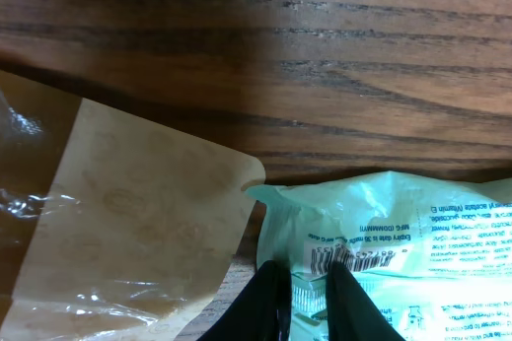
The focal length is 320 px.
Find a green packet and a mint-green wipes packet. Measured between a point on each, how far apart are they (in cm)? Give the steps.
Green packet: pixel (405, 226), depth ≈ 8.7 cm
Mint-green wipes packet: pixel (472, 256), depth ≈ 8.9 cm
Gap across the image ≈ 2.1 cm
Depth gap = 8.9 - 8.7 = 0.2 cm
Straight-line distance = √(gap across the image² + depth gap²) = √(2.1² + 0.2²) = 2.1 cm
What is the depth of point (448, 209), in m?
0.088
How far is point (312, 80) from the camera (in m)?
0.082
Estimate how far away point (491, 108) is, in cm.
9.8
